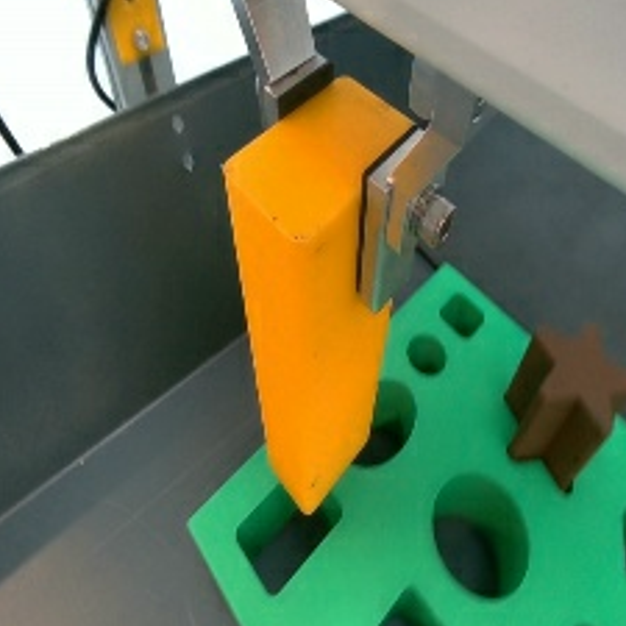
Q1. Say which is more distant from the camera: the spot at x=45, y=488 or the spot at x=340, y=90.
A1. the spot at x=45, y=488

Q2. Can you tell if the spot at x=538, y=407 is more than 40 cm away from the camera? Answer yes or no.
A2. no

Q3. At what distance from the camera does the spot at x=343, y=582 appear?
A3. 22.1 cm

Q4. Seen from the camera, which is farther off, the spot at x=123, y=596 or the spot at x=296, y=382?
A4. the spot at x=123, y=596

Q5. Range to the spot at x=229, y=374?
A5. 34.4 cm

